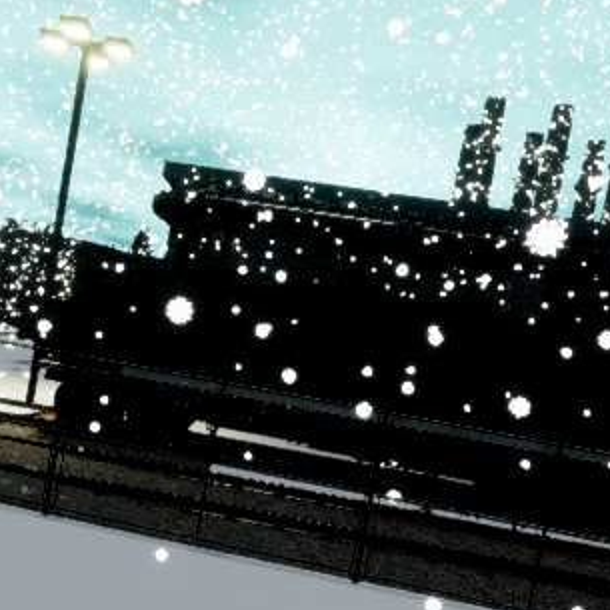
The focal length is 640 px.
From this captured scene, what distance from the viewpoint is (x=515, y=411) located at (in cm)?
590

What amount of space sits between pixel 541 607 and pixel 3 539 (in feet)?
22.0

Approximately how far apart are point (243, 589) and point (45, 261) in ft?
252

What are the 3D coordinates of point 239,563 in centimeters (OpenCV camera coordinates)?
(-85, 326, 770)

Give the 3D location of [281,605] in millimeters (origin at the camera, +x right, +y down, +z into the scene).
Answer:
(-280, 3264, 6655)

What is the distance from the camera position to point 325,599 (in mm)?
7118

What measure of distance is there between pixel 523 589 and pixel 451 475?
33.6ft

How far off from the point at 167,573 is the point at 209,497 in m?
3.29

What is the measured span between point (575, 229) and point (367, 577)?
86.7 ft

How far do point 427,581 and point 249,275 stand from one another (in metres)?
7.36

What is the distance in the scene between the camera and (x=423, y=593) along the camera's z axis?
7.95 meters

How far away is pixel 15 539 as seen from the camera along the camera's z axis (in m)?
6.87

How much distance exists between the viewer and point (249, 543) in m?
8.29

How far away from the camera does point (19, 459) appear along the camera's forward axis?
992 cm

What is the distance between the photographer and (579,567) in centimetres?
1049

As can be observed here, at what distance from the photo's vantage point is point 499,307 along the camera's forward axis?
82.3 ft

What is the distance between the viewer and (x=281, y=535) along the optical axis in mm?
8744

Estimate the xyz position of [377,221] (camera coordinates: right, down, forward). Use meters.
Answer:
(3.03, -3.62, 30.29)
